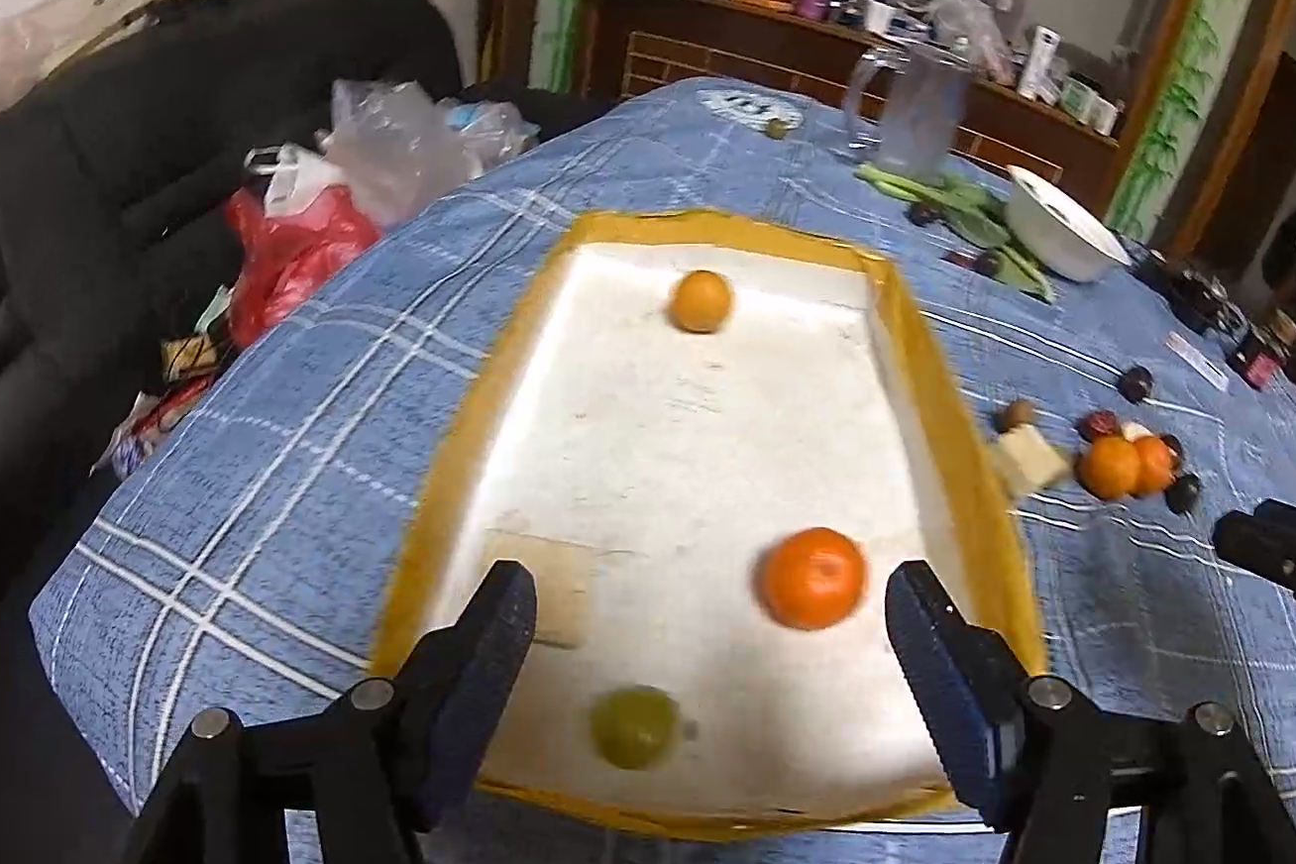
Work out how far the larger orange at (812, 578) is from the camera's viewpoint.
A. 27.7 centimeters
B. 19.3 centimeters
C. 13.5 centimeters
B. 19.3 centimeters
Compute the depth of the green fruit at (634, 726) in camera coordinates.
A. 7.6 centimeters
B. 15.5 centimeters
B. 15.5 centimeters
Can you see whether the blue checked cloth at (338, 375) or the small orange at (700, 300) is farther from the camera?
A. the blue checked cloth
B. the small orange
B. the small orange
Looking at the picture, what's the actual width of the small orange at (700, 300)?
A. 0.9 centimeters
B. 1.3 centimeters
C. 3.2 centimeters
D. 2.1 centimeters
C. 3.2 centimeters
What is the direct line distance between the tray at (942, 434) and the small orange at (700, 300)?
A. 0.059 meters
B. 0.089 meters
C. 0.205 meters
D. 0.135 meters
D. 0.135 meters
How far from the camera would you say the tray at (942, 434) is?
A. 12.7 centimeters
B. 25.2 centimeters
B. 25.2 centimeters
